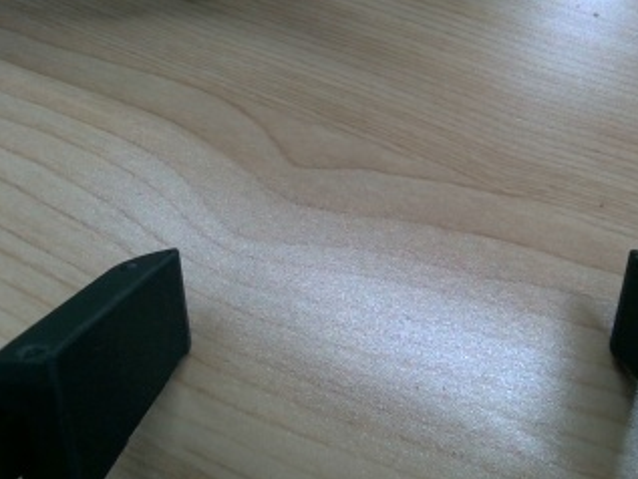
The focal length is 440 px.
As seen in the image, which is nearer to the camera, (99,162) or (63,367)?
(63,367)

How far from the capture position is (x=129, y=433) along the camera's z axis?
7.8 cm

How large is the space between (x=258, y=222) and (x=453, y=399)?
8.1 cm

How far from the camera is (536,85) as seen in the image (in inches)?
6.45

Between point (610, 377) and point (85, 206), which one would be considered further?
point (85, 206)

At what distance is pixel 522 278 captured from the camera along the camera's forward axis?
130mm

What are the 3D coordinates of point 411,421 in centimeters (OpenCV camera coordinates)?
(2.5, 4.9, 11.5)

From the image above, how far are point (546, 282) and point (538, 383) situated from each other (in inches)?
1.22

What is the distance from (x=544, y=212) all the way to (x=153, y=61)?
16.2 centimetres

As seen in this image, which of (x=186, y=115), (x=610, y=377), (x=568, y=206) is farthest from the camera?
(x=186, y=115)

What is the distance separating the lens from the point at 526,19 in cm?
18.1

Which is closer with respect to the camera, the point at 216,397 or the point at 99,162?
the point at 216,397

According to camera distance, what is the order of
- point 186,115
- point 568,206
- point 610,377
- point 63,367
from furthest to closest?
point 186,115 → point 568,206 → point 610,377 → point 63,367

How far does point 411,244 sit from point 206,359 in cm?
7.0

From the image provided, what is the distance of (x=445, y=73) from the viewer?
17.1cm

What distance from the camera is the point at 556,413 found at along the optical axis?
0.113m

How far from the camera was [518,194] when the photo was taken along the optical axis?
0.143m

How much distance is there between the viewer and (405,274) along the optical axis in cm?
13.4

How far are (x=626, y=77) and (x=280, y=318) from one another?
16.3 centimetres

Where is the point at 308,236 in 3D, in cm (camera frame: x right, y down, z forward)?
(-0.3, -0.1, 14.3)

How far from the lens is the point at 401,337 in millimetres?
126

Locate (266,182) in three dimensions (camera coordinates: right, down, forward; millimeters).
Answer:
(-18, -20, 153)

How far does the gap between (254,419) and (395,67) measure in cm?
13.8
